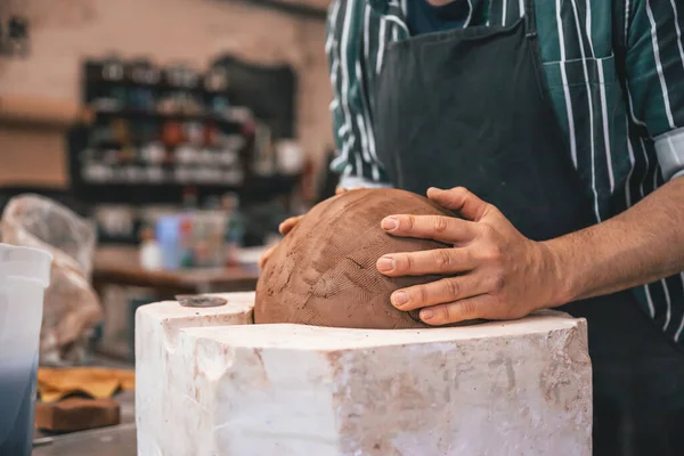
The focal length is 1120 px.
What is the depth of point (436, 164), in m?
1.35
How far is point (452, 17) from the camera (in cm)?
141.2
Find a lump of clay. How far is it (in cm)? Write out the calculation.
Location: (343, 265)
Edges: (254, 322), (434, 205)
Size in the image = √((434 - 254)² + (322 - 205)²) = 215 px
Real size ≈ 21.0 cm
Depth = focal length · real size / size in the image = 1120 · 21.0 / 215 = 109.4 cm
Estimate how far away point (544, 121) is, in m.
1.28
